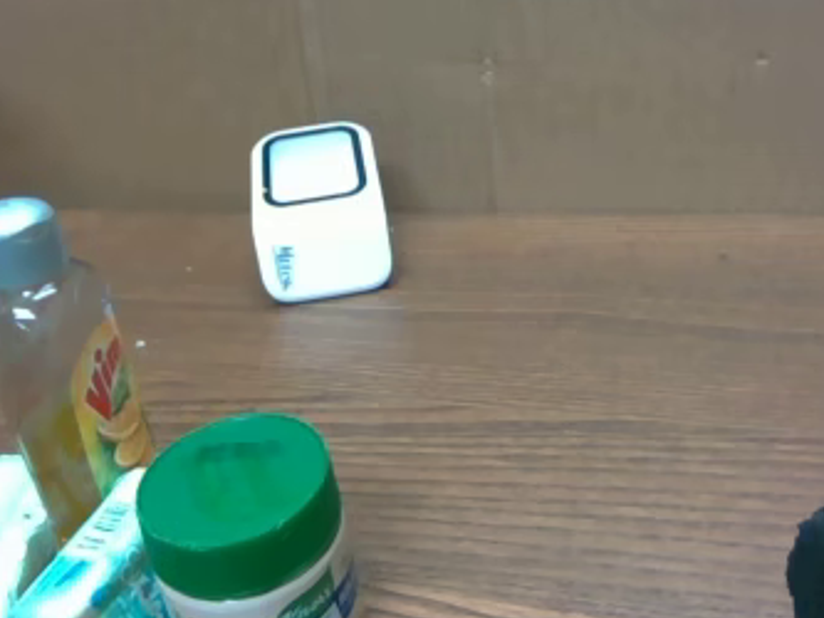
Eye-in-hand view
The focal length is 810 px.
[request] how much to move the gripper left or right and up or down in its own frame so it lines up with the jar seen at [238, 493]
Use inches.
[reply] Go 2 in to the left and 4 in down.
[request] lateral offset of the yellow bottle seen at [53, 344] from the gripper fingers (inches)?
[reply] Should be 5 in to the left.
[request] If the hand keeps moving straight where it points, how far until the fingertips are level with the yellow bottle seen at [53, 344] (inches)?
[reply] 7 in from the fingertips.
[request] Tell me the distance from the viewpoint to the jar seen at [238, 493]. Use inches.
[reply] It's roughly 10 in from the lens.
